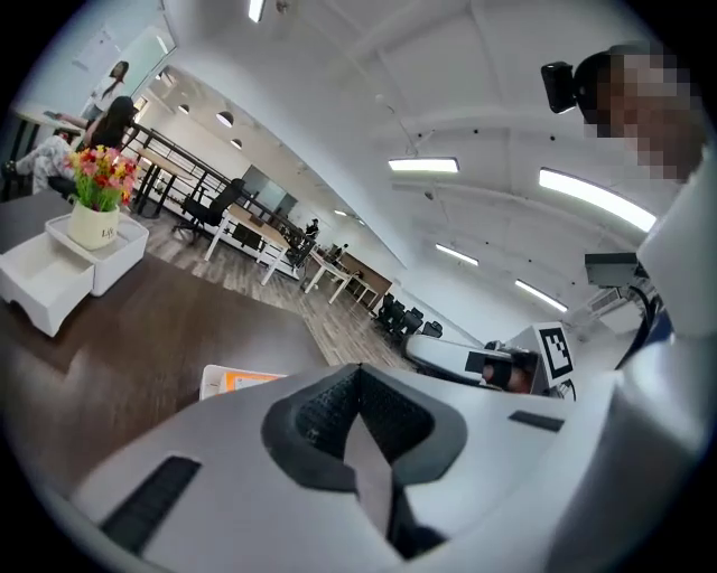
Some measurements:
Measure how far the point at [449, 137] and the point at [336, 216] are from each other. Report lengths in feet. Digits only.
15.4
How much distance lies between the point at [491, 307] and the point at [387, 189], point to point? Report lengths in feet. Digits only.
14.3
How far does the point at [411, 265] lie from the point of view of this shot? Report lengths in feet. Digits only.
19.2
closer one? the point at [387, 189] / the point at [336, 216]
point at [387, 189]
